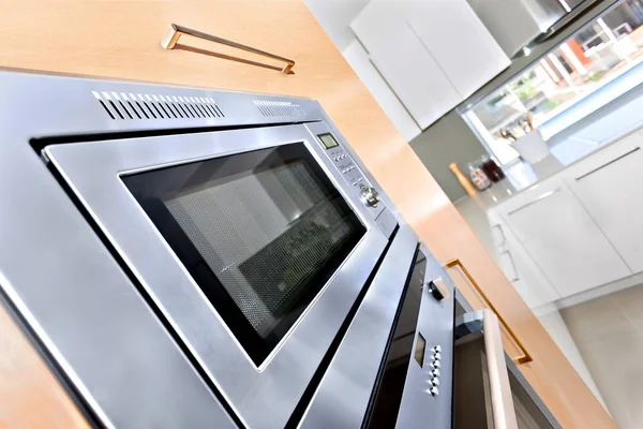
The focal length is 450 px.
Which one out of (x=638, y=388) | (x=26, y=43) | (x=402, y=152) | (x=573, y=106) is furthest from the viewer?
(x=573, y=106)

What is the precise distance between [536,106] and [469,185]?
66cm

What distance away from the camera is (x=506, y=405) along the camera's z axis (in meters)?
0.67

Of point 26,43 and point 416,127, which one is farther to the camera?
point 416,127

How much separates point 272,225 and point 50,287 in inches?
13.7

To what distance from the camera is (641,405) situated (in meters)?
1.86

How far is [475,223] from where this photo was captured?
3.13 metres

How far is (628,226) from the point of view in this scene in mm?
2156

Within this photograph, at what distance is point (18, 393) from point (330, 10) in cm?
303

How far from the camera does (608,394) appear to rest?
2.05m

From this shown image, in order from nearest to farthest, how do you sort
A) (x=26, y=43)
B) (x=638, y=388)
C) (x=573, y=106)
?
(x=26, y=43) < (x=638, y=388) < (x=573, y=106)

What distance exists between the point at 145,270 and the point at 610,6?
9.40ft

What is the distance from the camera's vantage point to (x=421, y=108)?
119 inches

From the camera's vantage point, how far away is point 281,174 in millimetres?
700

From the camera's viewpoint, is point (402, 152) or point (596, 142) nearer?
point (402, 152)

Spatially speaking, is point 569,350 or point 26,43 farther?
point 569,350

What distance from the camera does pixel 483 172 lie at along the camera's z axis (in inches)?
125

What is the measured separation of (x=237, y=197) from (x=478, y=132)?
2.86 m

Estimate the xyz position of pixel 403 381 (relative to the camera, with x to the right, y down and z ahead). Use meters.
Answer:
(0.11, 0.22, 0.60)

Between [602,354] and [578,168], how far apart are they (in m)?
0.92

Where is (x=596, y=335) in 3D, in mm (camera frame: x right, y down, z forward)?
(1403, 615, 2307)

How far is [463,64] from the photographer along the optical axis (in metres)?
2.75

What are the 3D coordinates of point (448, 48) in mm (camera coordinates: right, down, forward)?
(773, -1008, 2752)
